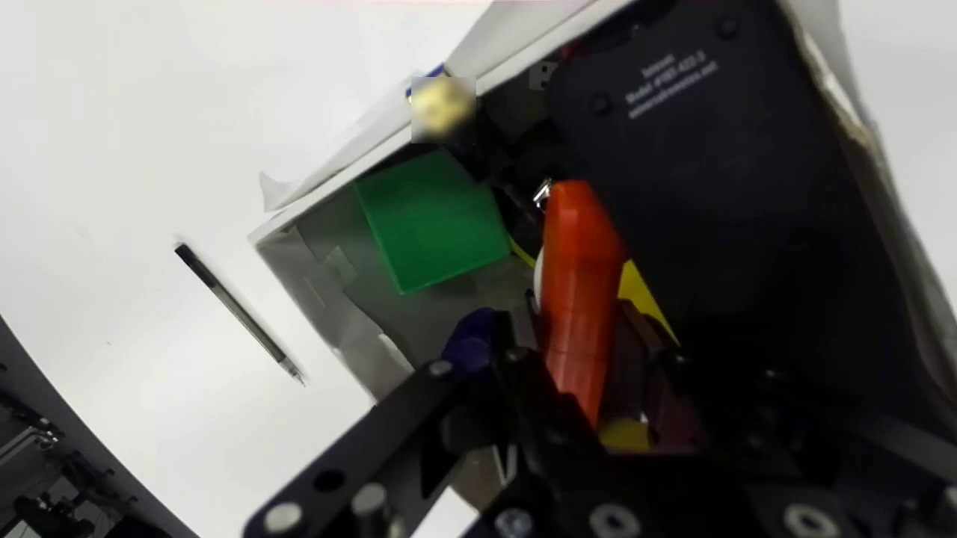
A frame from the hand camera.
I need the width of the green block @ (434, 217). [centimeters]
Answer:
4.6 cm
